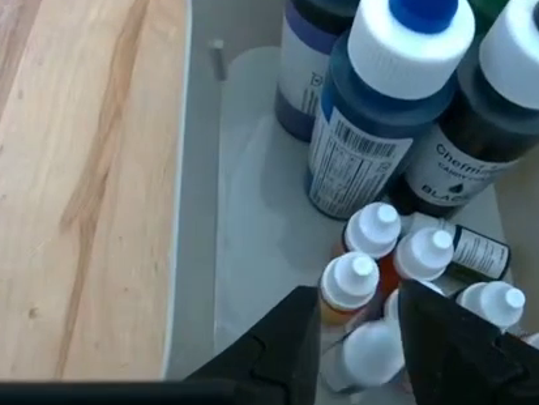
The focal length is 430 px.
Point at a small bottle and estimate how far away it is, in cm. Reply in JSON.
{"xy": [390, 85], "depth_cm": 10.6}
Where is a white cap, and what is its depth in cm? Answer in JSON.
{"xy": [373, 227], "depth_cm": 13.0}
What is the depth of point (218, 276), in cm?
16.5
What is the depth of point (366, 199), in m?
0.159
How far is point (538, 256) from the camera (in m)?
0.166
